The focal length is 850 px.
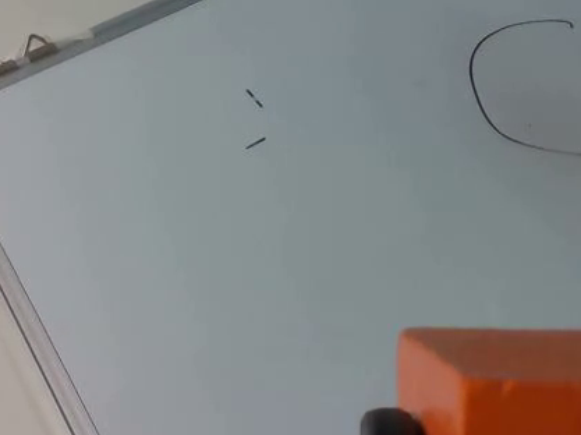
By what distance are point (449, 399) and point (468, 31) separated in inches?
18.26

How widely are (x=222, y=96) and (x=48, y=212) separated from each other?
0.403ft

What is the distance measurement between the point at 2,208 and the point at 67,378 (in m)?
0.113

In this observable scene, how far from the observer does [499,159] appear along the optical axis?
1.563 feet

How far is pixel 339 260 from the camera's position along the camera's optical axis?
44.4 centimetres

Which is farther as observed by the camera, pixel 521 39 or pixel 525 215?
pixel 521 39

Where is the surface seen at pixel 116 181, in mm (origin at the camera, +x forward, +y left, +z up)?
(477, 97, 20)

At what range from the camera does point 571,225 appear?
0.452 meters

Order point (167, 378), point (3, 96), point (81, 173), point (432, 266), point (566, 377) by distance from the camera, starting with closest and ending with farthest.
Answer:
point (566, 377) → point (167, 378) → point (432, 266) → point (81, 173) → point (3, 96)

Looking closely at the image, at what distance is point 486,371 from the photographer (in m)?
0.099

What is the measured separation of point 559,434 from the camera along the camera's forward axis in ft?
0.301

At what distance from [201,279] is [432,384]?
1.102 feet

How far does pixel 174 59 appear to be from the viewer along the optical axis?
1.739 ft

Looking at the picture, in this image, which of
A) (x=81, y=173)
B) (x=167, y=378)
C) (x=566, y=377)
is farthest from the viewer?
(x=81, y=173)

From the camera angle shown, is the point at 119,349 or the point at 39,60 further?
the point at 39,60

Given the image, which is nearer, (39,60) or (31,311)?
(31,311)

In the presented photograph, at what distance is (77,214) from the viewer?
466 mm

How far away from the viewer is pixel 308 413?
0.398 metres

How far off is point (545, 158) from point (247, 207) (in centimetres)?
16.7

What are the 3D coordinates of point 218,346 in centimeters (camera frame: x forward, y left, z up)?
(41.9, 3.6, -6.3)

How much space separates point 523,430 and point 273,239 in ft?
1.186

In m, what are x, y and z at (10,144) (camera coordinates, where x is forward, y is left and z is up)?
(0.497, 0.162, 0.042)

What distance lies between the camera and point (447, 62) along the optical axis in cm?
51.9
